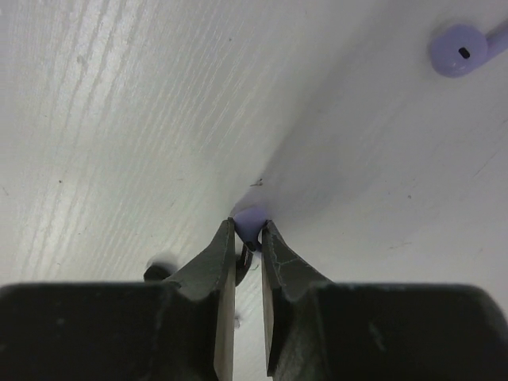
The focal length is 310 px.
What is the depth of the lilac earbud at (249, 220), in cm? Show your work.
Actual size ~ 1.9 cm
Endpoints: (244, 242), (253, 206)
Size in the image = sqrt((253 - 244)**2 + (242 - 206)**2) = 37 px
Depth = focal length * actual size / size in the image = 310 * 1.9 / 37 = 15.9 cm
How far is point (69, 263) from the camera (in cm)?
17.3
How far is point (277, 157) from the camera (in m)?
0.132
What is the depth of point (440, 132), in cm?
12.5
